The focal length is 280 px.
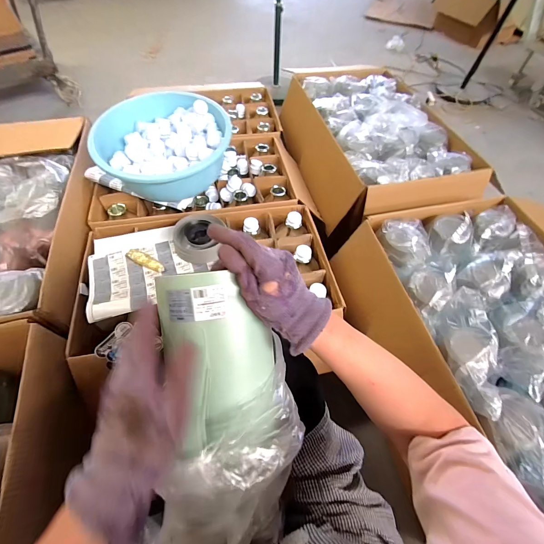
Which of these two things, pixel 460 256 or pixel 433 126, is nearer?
pixel 460 256

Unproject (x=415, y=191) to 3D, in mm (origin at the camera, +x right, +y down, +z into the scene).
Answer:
(530, -298, 1031)

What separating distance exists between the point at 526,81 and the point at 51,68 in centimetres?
282.1

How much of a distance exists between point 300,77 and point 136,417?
130.3 centimetres

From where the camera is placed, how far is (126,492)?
209mm

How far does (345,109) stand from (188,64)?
5.293 ft

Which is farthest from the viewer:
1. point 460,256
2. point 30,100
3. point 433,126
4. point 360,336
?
point 30,100

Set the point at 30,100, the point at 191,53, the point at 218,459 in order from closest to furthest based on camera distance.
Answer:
the point at 218,459 → the point at 30,100 → the point at 191,53

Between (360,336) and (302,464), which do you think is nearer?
(360,336)

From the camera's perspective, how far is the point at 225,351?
1.026 ft

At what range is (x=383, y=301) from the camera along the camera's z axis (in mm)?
634

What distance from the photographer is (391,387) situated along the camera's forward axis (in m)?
0.312

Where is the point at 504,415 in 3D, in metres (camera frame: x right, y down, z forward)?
(0.397, 0.244, 0.481)

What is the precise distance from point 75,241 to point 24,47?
158.1 centimetres

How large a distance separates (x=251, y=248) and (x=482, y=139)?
2.045 meters

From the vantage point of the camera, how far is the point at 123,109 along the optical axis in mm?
839

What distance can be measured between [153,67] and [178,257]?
1.906 meters

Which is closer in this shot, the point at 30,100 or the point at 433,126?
the point at 433,126

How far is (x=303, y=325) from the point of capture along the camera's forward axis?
0.299m

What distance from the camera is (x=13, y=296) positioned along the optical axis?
0.552m

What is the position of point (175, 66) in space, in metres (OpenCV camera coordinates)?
(-0.664, -1.429, 1.961)

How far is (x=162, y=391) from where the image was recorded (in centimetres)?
23.3

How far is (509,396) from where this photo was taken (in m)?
0.512
